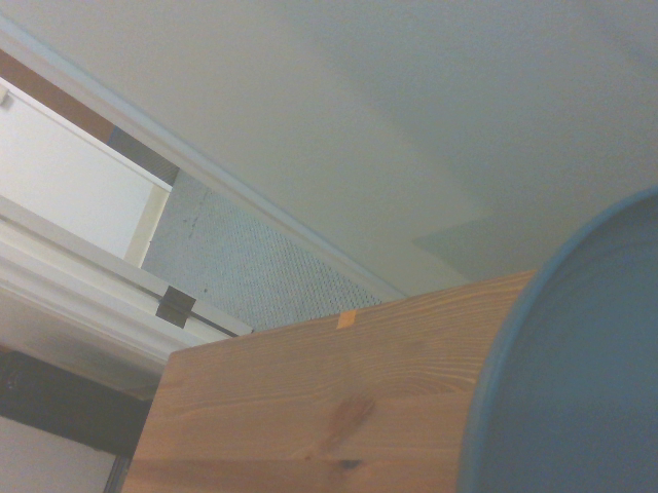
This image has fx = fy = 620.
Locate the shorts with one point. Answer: no shorts visible
how far apart point (x=213, y=203) and the table seen at (x=339, y=400) Answer: about 2.68 m
